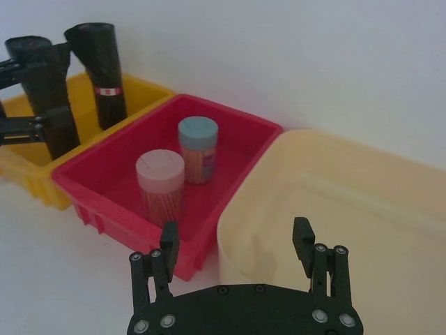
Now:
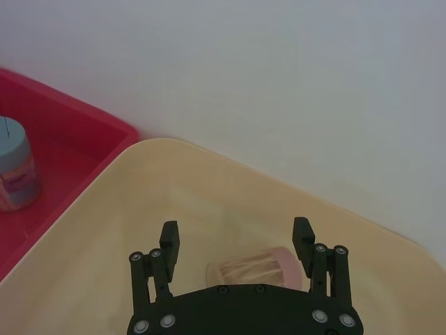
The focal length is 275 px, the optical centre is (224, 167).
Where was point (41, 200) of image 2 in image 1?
[215, 178]
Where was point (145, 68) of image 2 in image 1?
[293, 78]
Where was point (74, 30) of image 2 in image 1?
[244, 60]
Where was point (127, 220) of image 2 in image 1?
[276, 194]
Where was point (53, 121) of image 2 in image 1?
[219, 126]
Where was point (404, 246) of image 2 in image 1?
out of view
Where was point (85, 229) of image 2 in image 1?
[256, 191]
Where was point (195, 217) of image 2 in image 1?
[327, 195]
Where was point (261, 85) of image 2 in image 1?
[389, 76]
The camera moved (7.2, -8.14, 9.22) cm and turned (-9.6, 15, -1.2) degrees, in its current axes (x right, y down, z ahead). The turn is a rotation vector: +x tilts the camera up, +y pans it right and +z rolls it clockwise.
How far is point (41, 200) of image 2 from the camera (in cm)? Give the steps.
In image 1: (215, 178)
Lens distortion: small
Without the rotation = (215, 178) rotated by (9.6, -15, 1.2) degrees = (140, 130)
Parallax in x = 140 − 41 = 99 px
Pixels from centre = 140 − 224 = -84 px
Depth = (focal length × move right − pixels from centre × move ahead) / parallax = (275 × 7.2 − (-84) × 9.22) / 99 = (1980 − (-774.48)) / 99 = 2754.48 / 99 = 27.8 cm
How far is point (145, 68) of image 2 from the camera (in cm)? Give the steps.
In image 1: (293, 78)
Lens distortion: small
Without the rotation = (293, 78) rotated by (9.6, -15, 1.2) degrees = (224, 28)
Parallax in x = 224 − 145 = 79 px
Pixels from centre = 224 − 224 = 0 px
Depth = (focal length × move right − pixels from centre × move ahead) / parallax = (275 × 7.2 − 0 × 9.22) / 79 = (1980 − 0) / 79 = 1980 / 79 = 25.1 cm
